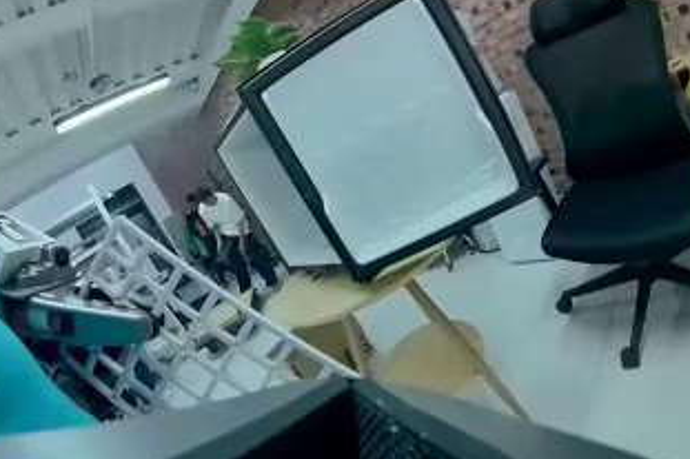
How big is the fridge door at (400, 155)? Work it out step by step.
True size ≈ 43.1 cm
Edge pixels: (329, 26), (447, 239)
Size in the image = √((447 - 329)² + (239 - 26)²) = 244 px
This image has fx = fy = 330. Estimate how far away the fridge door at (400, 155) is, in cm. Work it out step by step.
Distance from the camera = focal length · true size / size in the image = 330 · 43.1 / 244 = 58.3 cm
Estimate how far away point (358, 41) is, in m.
0.541
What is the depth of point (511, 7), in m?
1.361
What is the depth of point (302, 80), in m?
0.588
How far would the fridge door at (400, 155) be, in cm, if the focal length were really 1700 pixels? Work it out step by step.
Distance from the camera = focal length · true size / size in the image = 1700 · 43.1 / 244 = 300.3 cm
